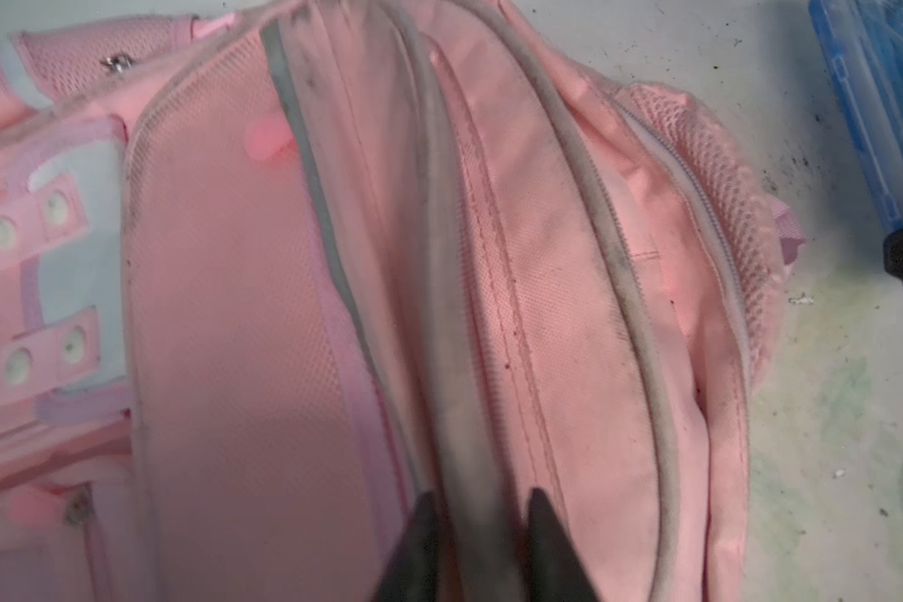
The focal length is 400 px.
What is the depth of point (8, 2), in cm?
29.7
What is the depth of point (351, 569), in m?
0.122
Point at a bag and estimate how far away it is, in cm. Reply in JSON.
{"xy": [336, 262], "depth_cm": 13.0}
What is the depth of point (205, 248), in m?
0.156
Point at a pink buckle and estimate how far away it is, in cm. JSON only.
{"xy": [54, 356], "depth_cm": 17.5}
